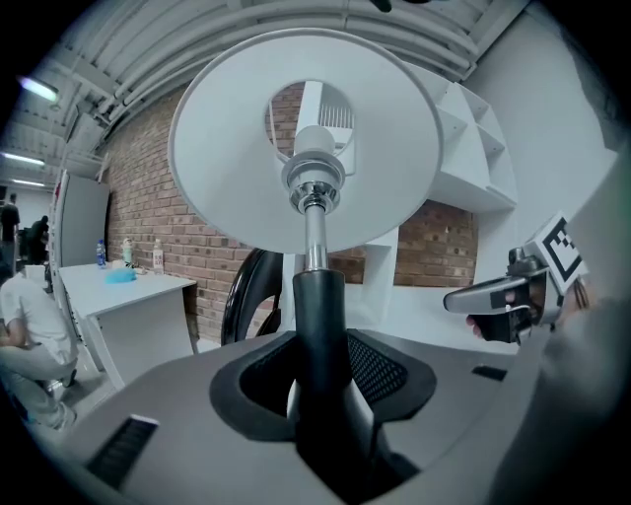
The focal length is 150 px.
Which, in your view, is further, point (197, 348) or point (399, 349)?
point (197, 348)

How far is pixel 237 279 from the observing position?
0.670 feet

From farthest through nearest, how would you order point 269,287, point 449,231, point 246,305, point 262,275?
point 449,231, point 269,287, point 262,275, point 246,305

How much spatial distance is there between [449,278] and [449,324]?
0.39 metres

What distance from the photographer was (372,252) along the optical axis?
522mm

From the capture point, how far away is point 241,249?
0.68 metres

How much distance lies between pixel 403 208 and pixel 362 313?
43.4 centimetres

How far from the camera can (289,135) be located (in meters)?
0.64

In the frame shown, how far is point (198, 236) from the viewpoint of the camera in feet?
2.25

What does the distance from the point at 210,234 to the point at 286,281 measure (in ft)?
1.95

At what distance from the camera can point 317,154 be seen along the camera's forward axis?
4.43 inches

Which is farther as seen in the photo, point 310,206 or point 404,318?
point 404,318

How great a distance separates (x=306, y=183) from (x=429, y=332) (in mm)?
540

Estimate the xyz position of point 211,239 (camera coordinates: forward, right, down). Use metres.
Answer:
(0.683, -0.552, -0.079)

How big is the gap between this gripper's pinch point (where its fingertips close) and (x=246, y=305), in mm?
155

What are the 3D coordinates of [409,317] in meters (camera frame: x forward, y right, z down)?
(0.489, 0.351, 0.239)

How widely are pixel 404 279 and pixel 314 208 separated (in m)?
0.73

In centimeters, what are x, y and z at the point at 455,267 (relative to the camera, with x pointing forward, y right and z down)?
(66.4, 77.9, 7.7)

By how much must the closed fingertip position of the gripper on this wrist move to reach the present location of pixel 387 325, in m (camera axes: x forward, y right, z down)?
(0.321, 0.222, 0.180)

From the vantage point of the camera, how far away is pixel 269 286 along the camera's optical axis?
36.0 cm

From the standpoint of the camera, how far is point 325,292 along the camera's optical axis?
0.10 metres

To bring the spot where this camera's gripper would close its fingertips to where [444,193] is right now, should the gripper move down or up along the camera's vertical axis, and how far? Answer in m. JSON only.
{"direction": "up", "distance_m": 0.311}

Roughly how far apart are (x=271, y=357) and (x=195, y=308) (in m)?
0.97

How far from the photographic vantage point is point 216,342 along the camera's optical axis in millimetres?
709

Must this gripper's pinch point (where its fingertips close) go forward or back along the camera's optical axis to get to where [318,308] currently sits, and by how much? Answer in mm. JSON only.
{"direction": "back", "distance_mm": 18}

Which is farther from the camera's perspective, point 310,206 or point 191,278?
point 191,278

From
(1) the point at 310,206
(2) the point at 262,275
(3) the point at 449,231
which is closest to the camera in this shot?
(1) the point at 310,206
